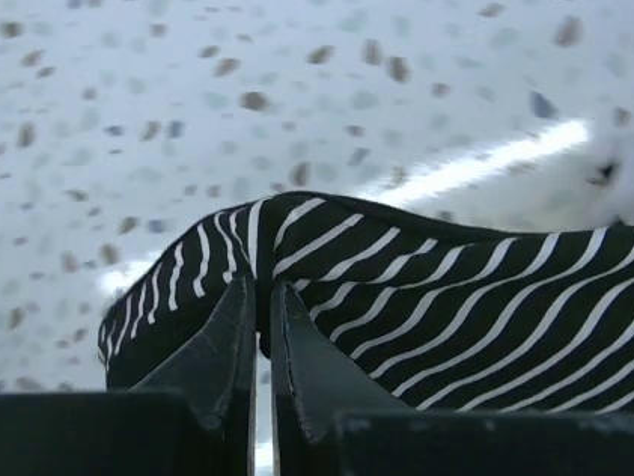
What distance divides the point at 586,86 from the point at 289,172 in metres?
0.215

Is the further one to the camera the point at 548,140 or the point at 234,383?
the point at 548,140

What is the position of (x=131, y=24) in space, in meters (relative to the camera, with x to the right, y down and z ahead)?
(-0.159, -0.183, 0.492)

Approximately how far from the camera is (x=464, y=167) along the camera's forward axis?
42.9 centimetres

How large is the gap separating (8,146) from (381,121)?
33.8 cm

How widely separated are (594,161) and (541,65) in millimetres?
75

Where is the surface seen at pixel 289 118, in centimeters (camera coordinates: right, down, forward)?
(-2.2, -9.3, 45.9)

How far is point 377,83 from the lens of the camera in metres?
0.444

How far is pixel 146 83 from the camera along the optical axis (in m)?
0.487

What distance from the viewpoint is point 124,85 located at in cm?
49.2

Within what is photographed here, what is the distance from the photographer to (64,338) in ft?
1.636

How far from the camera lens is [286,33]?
461 mm

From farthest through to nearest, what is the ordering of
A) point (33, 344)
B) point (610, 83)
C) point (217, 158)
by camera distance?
1. point (33, 344)
2. point (217, 158)
3. point (610, 83)

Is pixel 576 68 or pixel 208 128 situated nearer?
pixel 576 68

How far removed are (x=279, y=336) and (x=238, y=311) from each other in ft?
0.049

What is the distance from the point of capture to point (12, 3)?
0.520 metres

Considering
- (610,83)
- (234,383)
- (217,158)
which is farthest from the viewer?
(217,158)

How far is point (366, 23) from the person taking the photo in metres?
0.447

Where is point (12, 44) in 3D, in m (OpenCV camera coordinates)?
(-0.281, -0.179, 0.519)

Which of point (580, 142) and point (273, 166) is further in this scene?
point (273, 166)

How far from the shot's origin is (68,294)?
1.636 ft

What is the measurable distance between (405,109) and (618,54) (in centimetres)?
14.3

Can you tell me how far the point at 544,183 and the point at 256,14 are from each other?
25.3 cm
